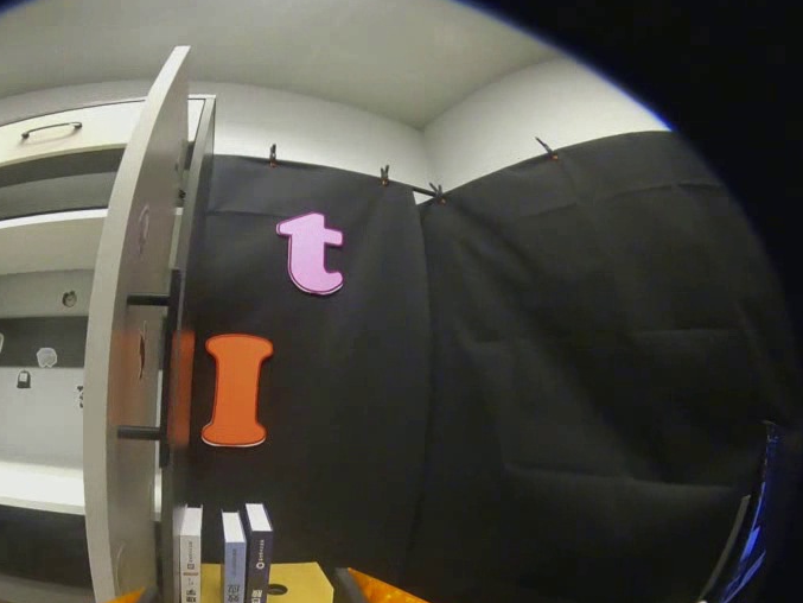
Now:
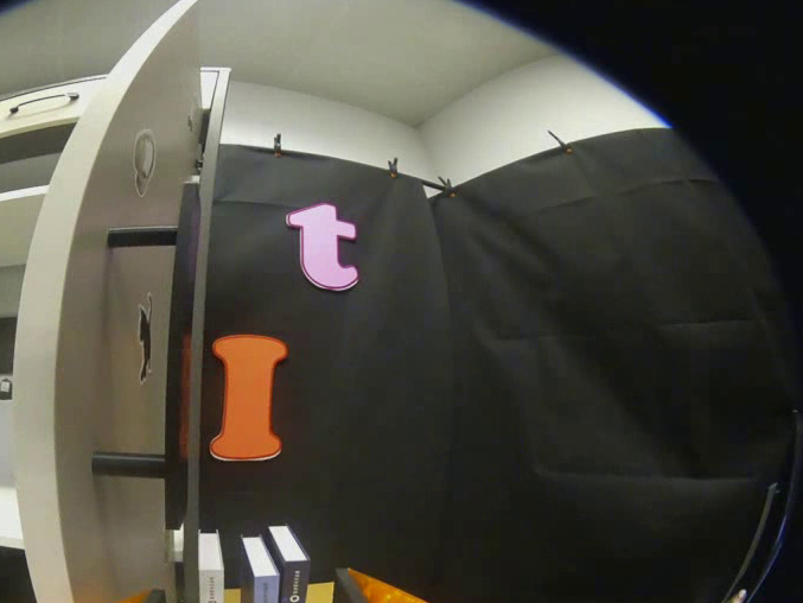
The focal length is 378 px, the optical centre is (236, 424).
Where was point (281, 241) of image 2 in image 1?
[271, 248]
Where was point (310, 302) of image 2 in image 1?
[296, 304]
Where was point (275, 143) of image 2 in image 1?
[271, 153]
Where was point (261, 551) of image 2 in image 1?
[236, 523]
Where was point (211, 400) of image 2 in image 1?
[202, 392]
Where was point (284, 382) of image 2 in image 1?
[269, 378]
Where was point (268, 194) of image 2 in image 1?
[261, 203]
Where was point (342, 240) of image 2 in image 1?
[329, 247]
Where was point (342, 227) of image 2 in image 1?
[329, 234]
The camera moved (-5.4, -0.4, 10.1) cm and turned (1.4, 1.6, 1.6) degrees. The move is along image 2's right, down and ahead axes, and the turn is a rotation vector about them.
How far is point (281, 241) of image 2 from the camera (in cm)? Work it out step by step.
Match in image 1: (271, 248)
Lens distortion: too large to triangulate
Estimated depth ≈ 81.9 cm
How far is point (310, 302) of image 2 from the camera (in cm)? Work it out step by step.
Match in image 1: (296, 304)
Lens distortion: too large to triangulate
Estimated depth ≈ 83.4 cm
